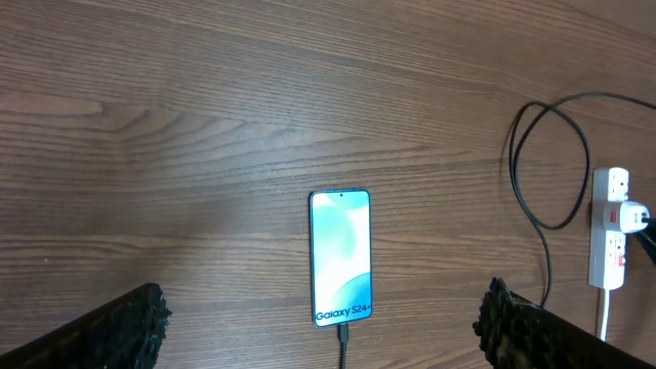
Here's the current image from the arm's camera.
The forward offset of the phone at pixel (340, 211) from the gripper's fingertips along the approach axis is 27 cm.
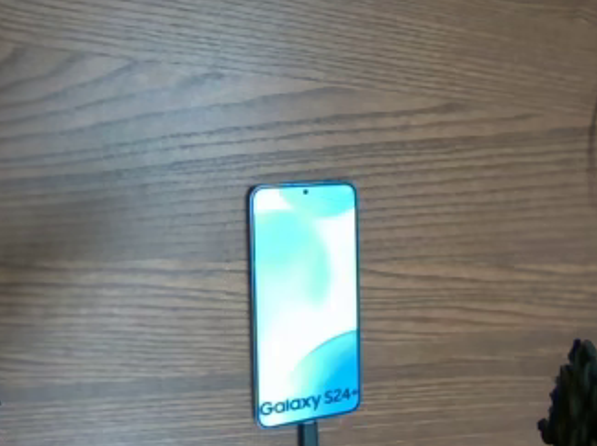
The forward offset of the phone from the gripper's fingertips along the approach axis is 26 cm.
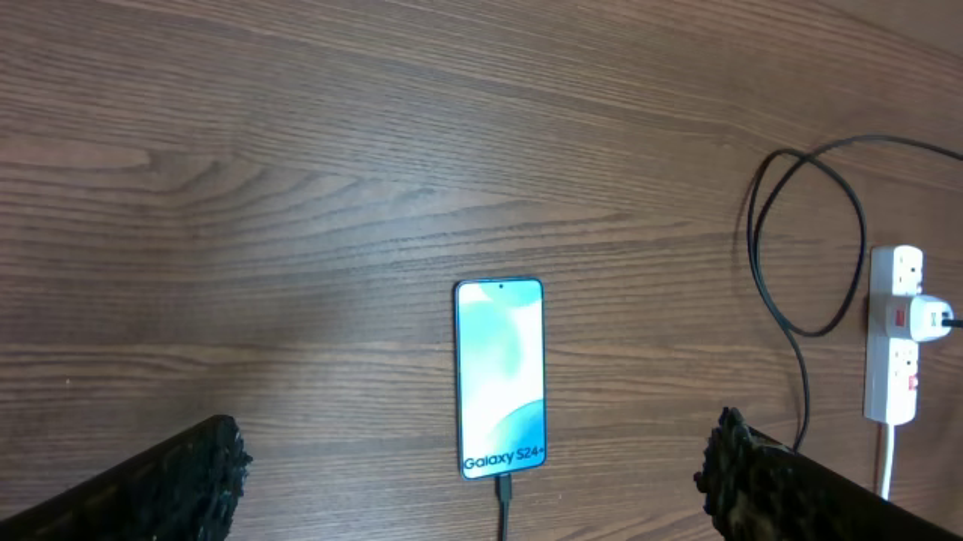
The forward offset of the phone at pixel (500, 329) from the gripper's fingertips along the approach axis is 26 cm.
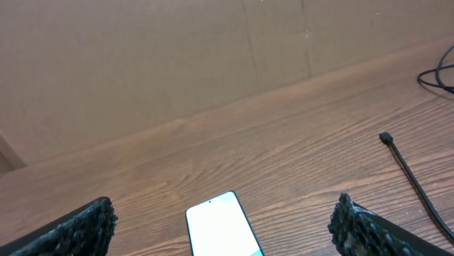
The forward offset of the phone from the gripper's fingertips along the approach axis is 13 cm.
